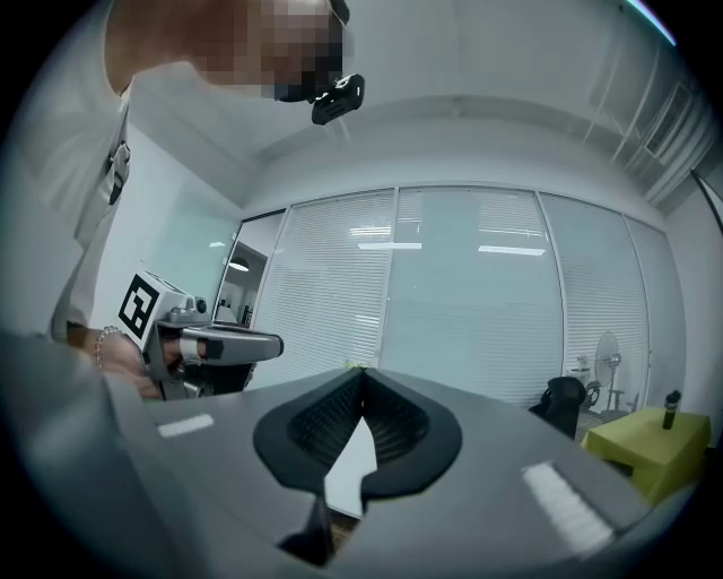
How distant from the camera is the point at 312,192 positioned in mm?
1566

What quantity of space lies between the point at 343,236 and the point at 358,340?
770 mm

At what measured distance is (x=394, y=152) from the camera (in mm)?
1386

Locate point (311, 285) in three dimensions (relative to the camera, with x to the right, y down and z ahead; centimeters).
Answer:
(-38.3, -0.2, 123.8)

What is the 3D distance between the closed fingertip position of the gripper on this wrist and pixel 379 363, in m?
0.90

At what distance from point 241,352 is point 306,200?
5.630 ft

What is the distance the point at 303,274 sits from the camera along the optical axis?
1.30 m

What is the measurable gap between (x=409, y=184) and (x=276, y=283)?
4.447 feet

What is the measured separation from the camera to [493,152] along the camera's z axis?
1051mm

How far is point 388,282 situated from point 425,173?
3.184 ft

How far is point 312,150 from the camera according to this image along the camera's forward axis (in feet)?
6.19

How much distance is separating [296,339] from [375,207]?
3.802 feet

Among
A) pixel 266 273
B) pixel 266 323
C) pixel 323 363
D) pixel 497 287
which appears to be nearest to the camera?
pixel 497 287

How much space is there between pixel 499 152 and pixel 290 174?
2295 millimetres

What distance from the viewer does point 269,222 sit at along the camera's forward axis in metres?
2.00

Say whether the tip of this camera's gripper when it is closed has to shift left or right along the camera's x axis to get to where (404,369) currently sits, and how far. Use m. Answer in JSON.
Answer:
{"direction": "right", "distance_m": 0.240}

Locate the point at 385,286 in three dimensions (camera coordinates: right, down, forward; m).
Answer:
(0.142, 0.005, 1.041)

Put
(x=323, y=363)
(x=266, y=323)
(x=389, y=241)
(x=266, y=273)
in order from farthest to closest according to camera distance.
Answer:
(x=266, y=273) → (x=266, y=323) → (x=389, y=241) → (x=323, y=363)

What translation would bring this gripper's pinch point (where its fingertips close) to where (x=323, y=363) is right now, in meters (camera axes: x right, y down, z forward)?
(-0.243, 0.446, 0.919)

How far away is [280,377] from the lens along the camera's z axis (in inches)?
42.94

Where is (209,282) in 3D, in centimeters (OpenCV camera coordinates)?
(-182.7, -4.4, 163.4)

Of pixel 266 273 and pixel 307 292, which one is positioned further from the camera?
pixel 266 273

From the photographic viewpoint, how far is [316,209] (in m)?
1.49

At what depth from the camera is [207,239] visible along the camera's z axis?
5.167 ft

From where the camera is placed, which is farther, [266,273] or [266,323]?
[266,273]

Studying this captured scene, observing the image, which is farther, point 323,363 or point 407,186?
point 407,186

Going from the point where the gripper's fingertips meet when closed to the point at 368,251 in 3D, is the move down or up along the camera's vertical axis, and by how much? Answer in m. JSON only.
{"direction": "up", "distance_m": 0.290}
